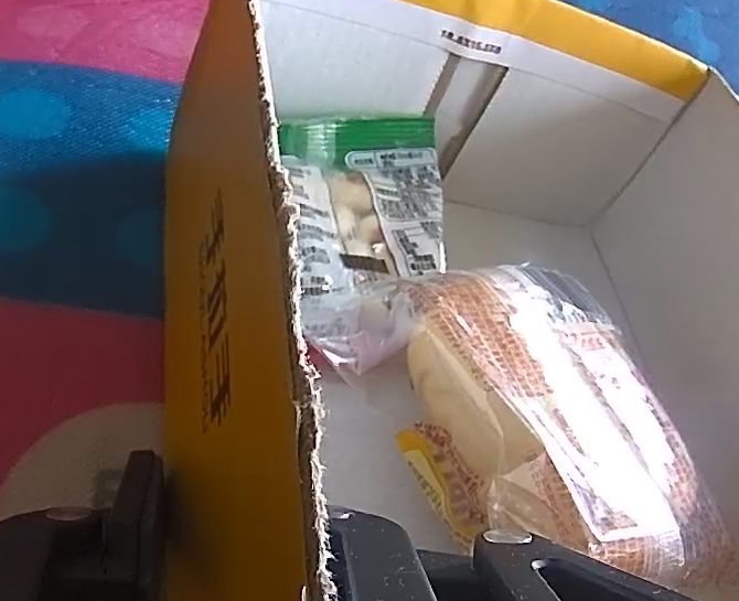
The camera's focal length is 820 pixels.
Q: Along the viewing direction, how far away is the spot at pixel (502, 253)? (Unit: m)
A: 0.259
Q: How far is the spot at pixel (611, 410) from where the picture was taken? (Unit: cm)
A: 16.7
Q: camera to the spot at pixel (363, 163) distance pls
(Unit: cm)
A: 22.3
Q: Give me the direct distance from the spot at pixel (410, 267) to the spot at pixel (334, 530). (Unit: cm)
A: 11.7
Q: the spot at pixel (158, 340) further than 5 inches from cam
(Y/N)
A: Y
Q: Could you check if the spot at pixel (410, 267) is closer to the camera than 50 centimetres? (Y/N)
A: Y
